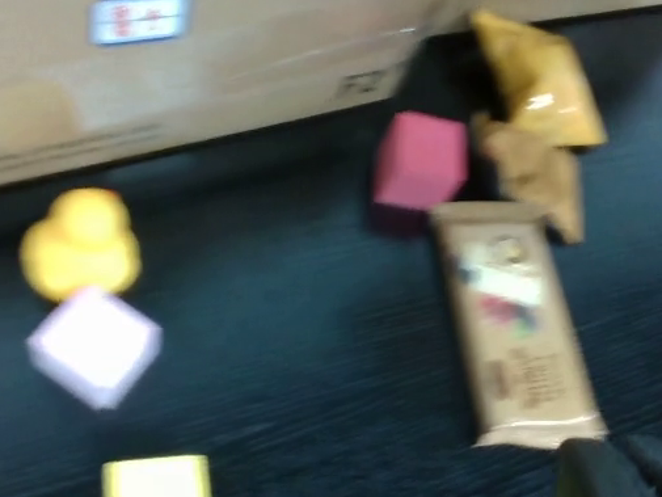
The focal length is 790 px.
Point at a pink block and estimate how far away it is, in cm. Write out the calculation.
Position in the image: (422, 158)
Opposite edges: (415, 209), (431, 117)
Span in pixels = √((431 - 415)² + (209 - 117)²) = 93 px
Actual span ≈ 5.2 cm
Depth = focal length × actual span / span in pixels = 790 × 5.2 / 93 = 44.2 cm
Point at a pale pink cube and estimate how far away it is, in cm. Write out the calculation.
Position in the image: (96, 344)
Opposite edges: (63, 386), (125, 303)
Span in pixels = √((125 - 63)² + (386 - 303)²) = 104 px
Actual span ≈ 5.0 cm
Depth = focal length × actual span / span in pixels = 790 × 5.0 / 104 = 38.0 cm
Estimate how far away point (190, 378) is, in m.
0.39
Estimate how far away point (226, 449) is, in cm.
37.6
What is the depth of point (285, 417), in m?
0.39
